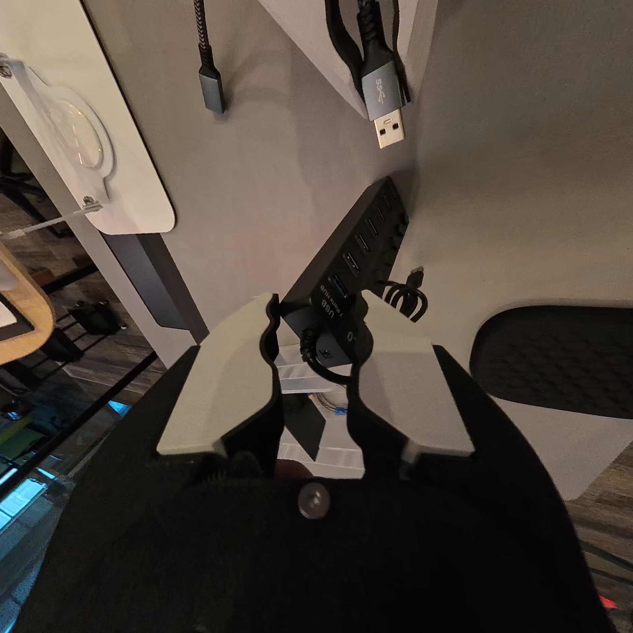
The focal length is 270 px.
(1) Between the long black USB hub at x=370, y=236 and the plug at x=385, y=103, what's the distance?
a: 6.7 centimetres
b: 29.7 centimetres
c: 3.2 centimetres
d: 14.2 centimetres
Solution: a
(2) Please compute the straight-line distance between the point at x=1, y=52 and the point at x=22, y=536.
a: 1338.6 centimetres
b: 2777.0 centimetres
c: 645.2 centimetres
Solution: c
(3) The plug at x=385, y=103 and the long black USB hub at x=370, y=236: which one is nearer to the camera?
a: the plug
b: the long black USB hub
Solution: a
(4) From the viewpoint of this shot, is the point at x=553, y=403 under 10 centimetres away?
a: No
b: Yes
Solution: a
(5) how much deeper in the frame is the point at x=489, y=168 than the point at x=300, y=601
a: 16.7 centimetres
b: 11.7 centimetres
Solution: a
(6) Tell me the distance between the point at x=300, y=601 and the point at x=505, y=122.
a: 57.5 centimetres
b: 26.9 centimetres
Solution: b
